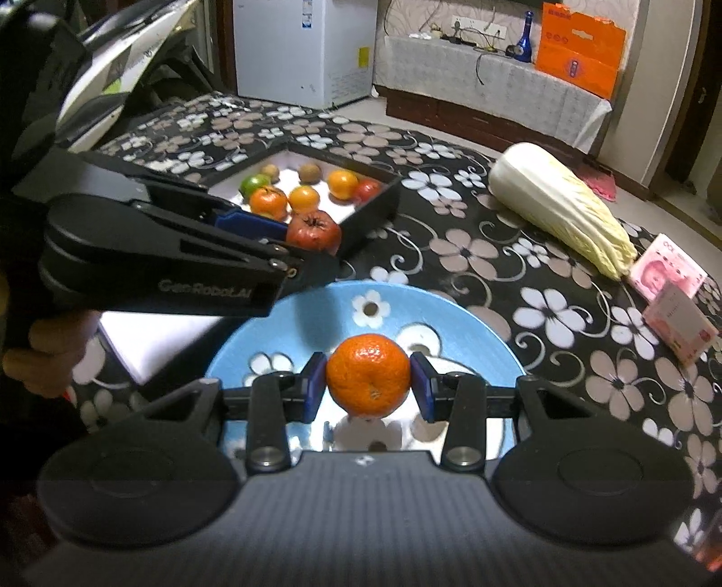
1. please estimate depth for pixel (113,399)
18.9 centimeters
2. If you measured straight from the flowered tabletop at (451,253) to the cabbage at (560,203) with a ruler, what would you get?
14.1 centimeters
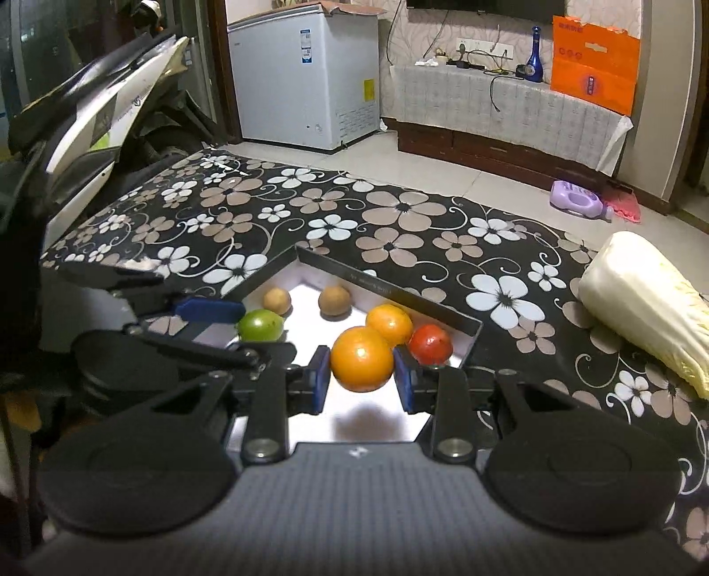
3. please estimate depth for the tray at (390,290)
24.6 centimeters
4. If you measured straight from the tray at (390,290) to pixel (371,118) with a ruler, what would you get?
200.9 centimeters
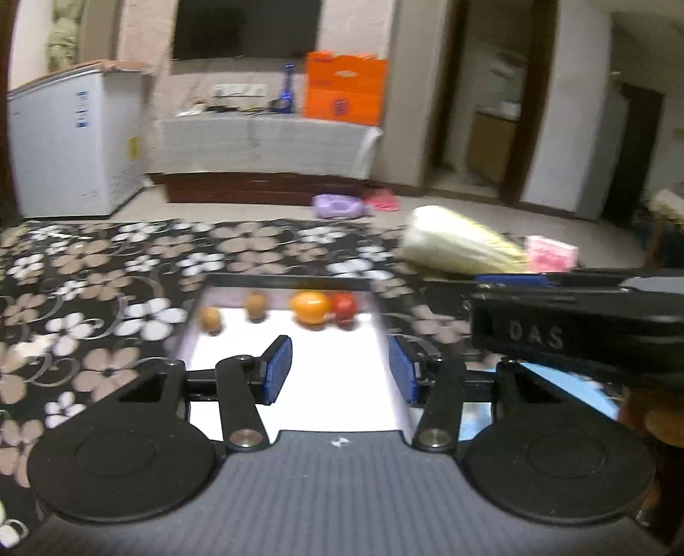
5. please estimate depth for the white floor at (334,364)
28.0 centimeters
6. If you measured straight from the blue plate at (579,388) to the red tomato at (344,304) with a ruler, what would you get?
25.4 centimeters
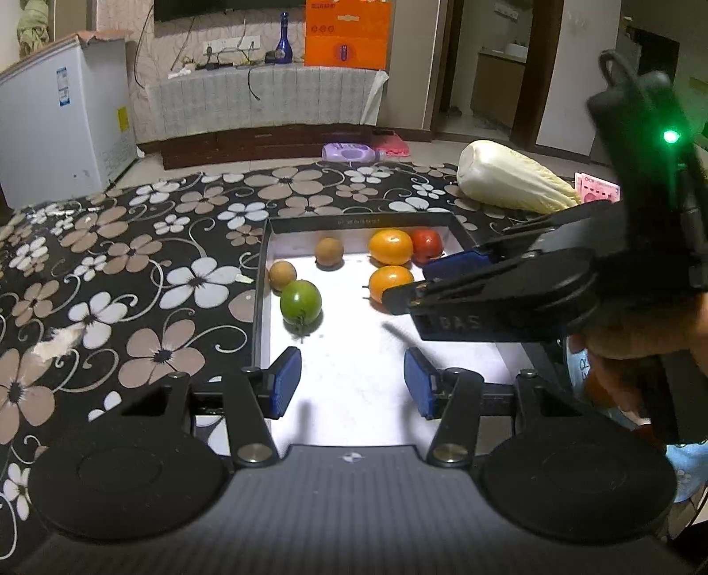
7. please estimate depth for the white cabbage at (513,181)
37.8 centimeters
8. If you measured straight from the white cabbage at (513,181) to the pink paper at (596,190) with a ruler, what would you get?
19.8 centimeters
